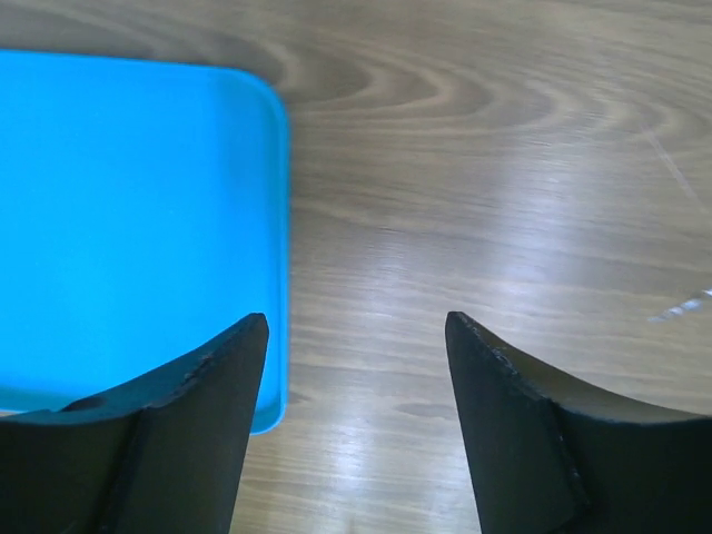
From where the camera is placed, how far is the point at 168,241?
0.214 m

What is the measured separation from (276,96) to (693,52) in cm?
17.0

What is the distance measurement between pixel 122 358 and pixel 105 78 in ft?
0.482

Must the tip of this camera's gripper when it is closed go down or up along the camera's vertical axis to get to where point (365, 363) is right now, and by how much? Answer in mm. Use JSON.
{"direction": "down", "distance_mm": 34}

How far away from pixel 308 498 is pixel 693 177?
276mm

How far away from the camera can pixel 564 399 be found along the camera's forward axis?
2.84 inches

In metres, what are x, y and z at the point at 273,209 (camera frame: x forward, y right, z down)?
(0.205, -0.040, -0.028)

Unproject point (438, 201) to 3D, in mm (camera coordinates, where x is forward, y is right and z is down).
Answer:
(200, 37, -31)

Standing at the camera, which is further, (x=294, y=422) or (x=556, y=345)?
(x=294, y=422)

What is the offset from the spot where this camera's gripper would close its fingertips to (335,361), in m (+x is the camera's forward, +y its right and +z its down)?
(0.087, -0.010, 0.033)

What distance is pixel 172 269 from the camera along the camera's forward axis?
22.0 cm

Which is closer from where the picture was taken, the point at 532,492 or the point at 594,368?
the point at 532,492

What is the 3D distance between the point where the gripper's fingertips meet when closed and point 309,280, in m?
0.075

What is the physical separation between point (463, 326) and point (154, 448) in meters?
0.088

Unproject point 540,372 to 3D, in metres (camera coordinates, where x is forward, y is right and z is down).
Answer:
(0.089, 0.038, 0.021)

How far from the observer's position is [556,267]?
208 millimetres

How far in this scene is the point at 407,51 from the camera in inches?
6.97

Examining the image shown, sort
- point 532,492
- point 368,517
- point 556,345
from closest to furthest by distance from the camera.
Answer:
1. point 532,492
2. point 556,345
3. point 368,517

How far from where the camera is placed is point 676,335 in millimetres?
217

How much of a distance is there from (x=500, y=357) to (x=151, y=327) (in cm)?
19.9

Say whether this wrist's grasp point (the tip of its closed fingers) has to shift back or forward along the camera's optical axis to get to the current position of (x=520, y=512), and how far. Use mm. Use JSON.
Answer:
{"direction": "back", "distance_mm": 66}

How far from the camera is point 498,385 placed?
0.094 metres

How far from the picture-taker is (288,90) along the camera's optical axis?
0.186m

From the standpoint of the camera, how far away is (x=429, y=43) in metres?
0.176

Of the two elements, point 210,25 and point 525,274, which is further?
point 525,274

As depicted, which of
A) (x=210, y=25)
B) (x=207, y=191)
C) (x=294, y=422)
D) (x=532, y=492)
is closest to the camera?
(x=532, y=492)

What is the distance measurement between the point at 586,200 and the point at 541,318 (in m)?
0.062
